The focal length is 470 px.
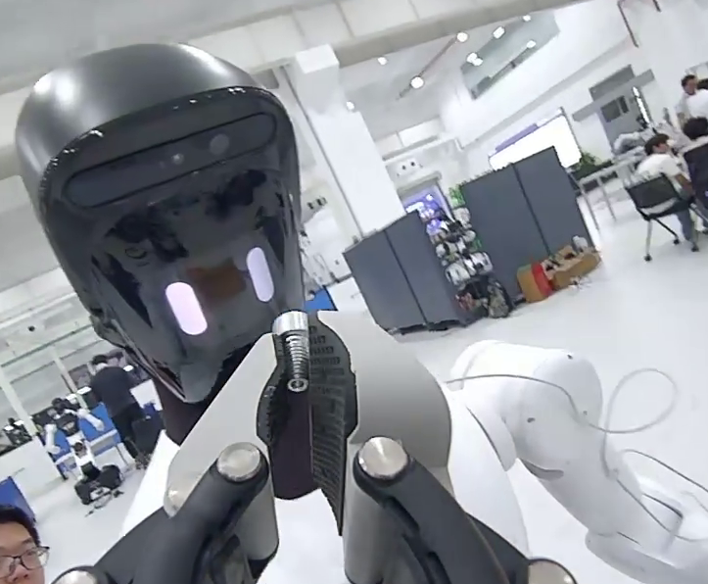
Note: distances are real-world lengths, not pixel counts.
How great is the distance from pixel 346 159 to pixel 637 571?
4851 millimetres

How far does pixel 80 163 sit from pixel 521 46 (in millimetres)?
7217

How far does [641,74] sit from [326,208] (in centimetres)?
396.5

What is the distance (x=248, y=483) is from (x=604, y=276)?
529.5 cm

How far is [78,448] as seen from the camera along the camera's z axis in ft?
13.689

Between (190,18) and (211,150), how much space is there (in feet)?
17.064

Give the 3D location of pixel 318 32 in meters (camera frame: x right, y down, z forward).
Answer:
(-0.409, -2.617, 5.044)

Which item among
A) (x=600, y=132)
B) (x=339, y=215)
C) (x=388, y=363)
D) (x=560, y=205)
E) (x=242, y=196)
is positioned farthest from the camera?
(x=600, y=132)

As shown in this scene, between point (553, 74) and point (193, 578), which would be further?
point (553, 74)

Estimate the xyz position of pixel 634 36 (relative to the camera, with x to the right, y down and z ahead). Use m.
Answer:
(3.197, -2.937, 5.678)

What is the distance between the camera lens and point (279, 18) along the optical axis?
4.951 meters

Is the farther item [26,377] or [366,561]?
[26,377]

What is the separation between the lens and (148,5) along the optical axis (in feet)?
13.837

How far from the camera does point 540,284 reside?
4.234 metres

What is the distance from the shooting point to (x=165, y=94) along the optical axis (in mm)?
234

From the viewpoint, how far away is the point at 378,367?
0.341 ft

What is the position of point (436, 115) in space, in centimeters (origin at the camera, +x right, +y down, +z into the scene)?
(107.1, -243.6, 688.3)

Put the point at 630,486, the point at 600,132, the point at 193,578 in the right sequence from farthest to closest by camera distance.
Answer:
the point at 600,132, the point at 630,486, the point at 193,578

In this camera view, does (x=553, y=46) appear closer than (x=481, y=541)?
No

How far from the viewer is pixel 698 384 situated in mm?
2512

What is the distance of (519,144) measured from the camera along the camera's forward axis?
6494 mm

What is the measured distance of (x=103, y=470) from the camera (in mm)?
3981

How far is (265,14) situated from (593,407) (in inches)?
208.50
